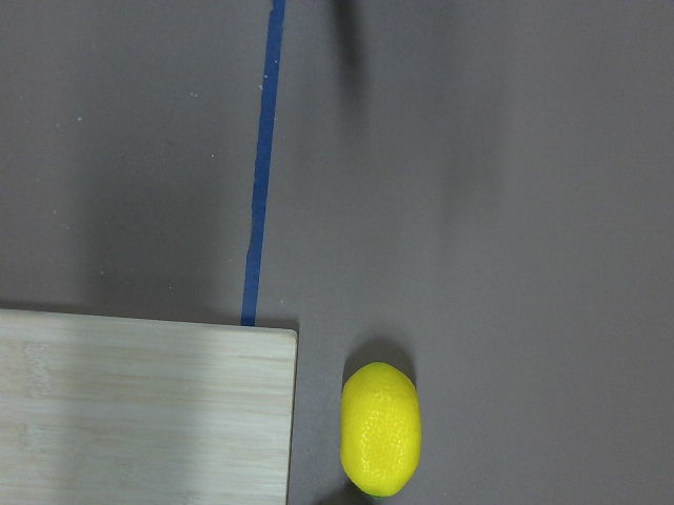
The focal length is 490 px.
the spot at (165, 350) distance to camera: 32.4 centimetres
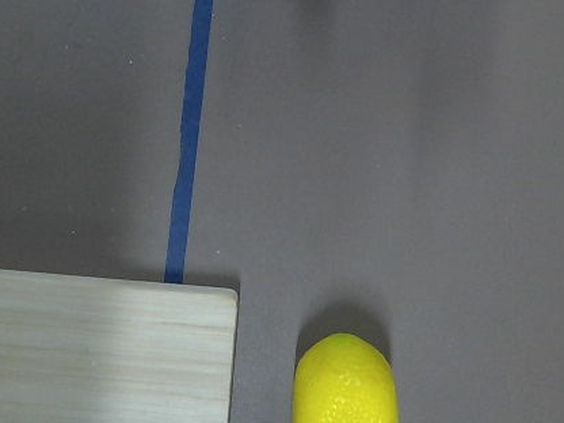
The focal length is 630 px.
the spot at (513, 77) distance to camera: 32.8 centimetres
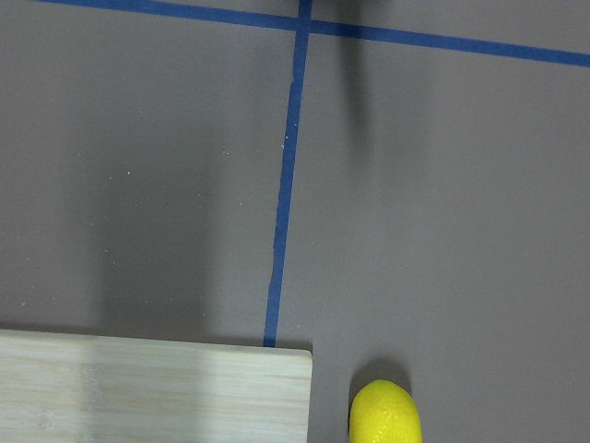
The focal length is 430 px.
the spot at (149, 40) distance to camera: 32.8 centimetres
